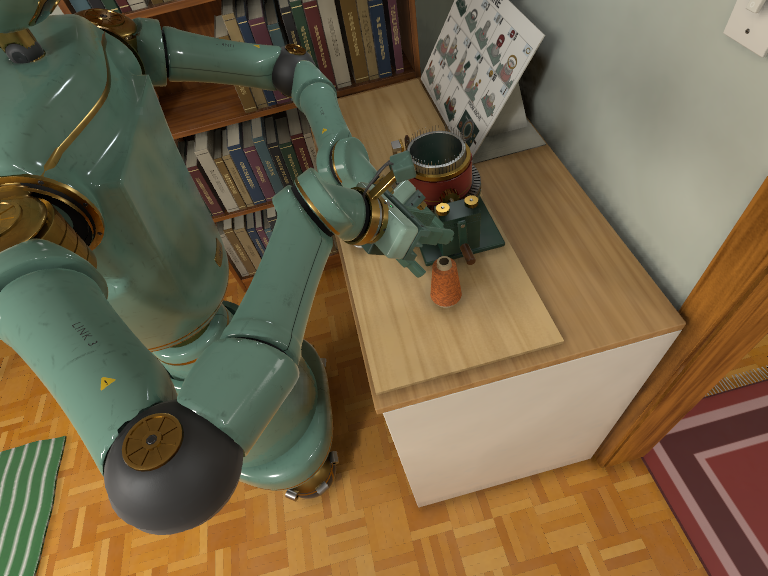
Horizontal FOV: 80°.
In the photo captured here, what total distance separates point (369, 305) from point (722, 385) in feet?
4.119

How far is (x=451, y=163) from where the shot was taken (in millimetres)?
854

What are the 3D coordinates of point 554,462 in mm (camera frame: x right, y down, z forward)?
(485, 496, 1307)

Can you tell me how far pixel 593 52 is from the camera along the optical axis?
87.1 centimetres

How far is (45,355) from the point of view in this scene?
367 millimetres

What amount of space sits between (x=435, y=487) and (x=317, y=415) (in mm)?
375

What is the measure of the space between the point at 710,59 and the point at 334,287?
57.75 inches

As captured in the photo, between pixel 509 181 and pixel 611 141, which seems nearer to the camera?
pixel 611 141

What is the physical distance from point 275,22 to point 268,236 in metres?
0.760

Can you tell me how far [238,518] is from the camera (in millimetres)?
1411

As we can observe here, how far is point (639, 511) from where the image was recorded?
1.272m

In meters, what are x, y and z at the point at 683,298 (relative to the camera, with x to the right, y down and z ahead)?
(0.525, 0.018, 0.806)

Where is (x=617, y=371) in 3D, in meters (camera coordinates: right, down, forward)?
(0.443, 0.159, 0.872)

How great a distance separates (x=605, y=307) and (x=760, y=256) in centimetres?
24.3

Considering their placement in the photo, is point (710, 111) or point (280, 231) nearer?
point (280, 231)

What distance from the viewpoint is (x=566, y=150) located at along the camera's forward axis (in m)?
1.072

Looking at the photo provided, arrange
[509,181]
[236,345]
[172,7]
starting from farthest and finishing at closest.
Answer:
[172,7] > [509,181] > [236,345]

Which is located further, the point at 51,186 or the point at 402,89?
the point at 402,89

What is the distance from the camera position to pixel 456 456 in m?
1.055

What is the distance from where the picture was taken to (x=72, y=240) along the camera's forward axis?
0.483m

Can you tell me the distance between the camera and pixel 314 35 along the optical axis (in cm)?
124.4

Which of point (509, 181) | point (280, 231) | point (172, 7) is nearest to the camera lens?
point (280, 231)

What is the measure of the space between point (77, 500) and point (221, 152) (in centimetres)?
123.8
